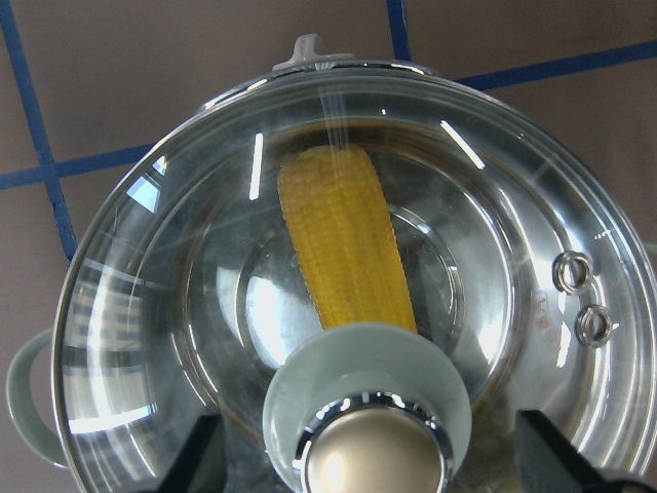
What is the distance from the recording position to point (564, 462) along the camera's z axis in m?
0.114

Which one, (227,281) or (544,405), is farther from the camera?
(227,281)

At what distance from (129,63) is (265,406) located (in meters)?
0.244

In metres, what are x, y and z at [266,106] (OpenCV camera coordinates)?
(-0.027, -0.053, 0.184)

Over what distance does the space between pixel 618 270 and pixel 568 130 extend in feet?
0.486

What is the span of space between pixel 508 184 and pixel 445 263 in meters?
0.084

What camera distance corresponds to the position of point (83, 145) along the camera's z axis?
0.311m

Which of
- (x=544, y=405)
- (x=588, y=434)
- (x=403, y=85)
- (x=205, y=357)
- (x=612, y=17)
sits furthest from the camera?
(x=612, y=17)

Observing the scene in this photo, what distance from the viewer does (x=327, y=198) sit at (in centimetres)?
22.2

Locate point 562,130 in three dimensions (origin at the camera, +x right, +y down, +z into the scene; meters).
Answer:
(0.148, -0.073, 0.307)

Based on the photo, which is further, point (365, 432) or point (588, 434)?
point (588, 434)

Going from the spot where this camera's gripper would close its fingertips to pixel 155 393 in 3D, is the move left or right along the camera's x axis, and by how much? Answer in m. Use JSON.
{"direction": "left", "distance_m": 0.096}

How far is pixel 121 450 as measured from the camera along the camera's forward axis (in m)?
0.207

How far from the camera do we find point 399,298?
23.9 cm

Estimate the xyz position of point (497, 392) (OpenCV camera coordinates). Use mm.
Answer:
(89, 82, 259)

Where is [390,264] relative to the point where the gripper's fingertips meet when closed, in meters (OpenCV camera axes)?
(0.017, -0.050, 0.076)

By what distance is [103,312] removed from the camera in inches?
7.79

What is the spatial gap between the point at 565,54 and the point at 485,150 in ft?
0.500

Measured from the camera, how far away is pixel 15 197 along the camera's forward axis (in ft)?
1.039

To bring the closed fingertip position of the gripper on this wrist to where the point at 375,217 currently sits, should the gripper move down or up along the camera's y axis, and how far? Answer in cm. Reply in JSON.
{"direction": "up", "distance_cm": 7.3}

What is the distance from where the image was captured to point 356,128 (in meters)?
0.205

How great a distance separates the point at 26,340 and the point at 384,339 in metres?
0.297

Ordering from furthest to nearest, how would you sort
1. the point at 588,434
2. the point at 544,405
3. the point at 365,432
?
the point at 544,405 > the point at 588,434 > the point at 365,432

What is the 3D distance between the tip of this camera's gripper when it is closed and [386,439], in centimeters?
2.5

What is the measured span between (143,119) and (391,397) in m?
0.252

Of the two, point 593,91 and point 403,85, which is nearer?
point 403,85

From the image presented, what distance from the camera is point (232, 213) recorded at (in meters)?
0.236
